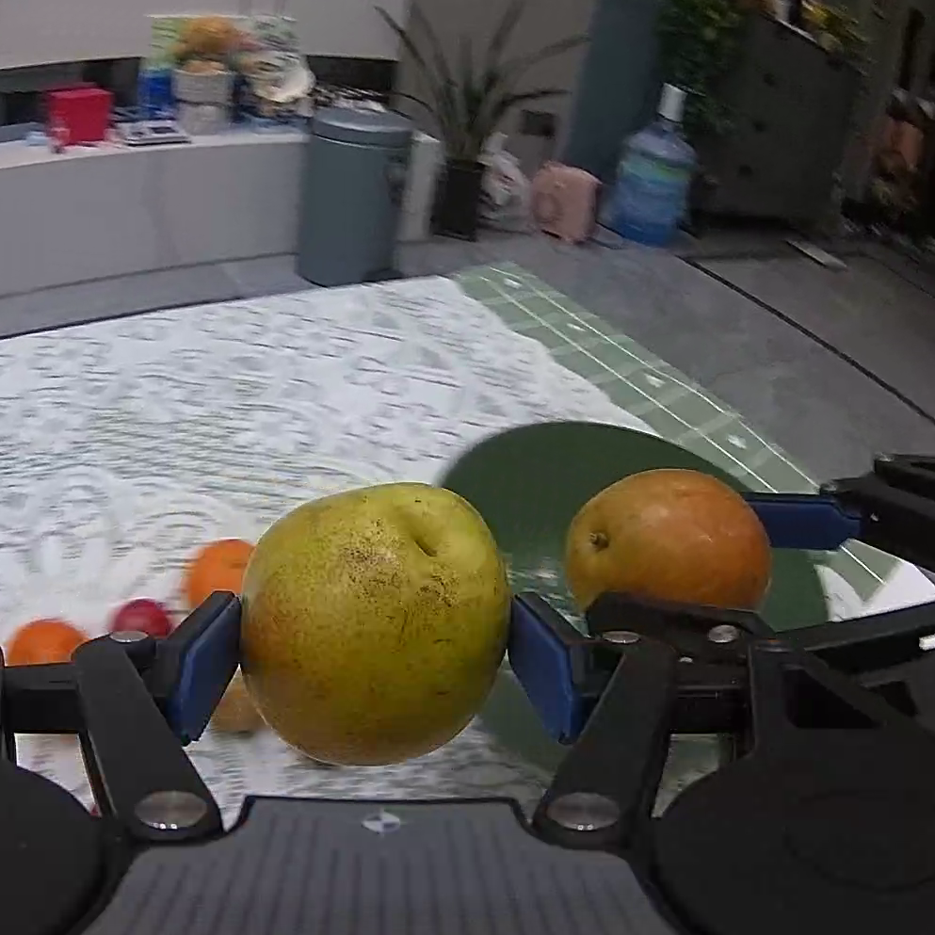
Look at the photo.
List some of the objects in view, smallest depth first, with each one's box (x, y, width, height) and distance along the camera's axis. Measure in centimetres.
orange fruit: [6, 619, 82, 47], 25.4 cm
red round fruit: [110, 598, 65, 40], 29.7 cm
orange fruit: [184, 540, 70, 71], 31.2 cm
dark green plate: [441, 422, 387, 344], 36.2 cm
red box: [47, 86, 65, 60], 138.5 cm
grey trash can: [296, 108, 116, 178], 149.5 cm
green potted plant: [378, 2, 210, 238], 183.9 cm
pink bag: [532, 161, 69, 83], 211.6 cm
blue water bottle: [607, 85, 90, 161], 224.8 cm
dark grey cabinet: [697, 17, 165, 210], 236.5 cm
green potted plant: [818, 4, 52, 63], 241.7 cm

